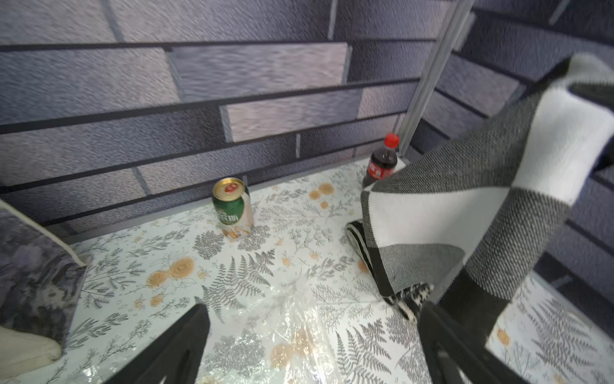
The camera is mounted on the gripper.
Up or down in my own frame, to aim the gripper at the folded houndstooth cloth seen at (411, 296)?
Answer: Down
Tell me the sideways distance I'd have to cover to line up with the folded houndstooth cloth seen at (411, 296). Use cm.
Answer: 18.0 cm to the right
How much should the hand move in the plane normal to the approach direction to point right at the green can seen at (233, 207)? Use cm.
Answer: 13.5 cm to the left; 10.8 cm down
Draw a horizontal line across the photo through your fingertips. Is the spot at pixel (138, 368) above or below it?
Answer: Below
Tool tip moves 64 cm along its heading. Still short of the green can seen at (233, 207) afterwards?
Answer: No
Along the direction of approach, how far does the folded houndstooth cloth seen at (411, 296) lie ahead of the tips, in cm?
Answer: 20.1 cm
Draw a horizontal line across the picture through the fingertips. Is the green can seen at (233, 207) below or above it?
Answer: Above
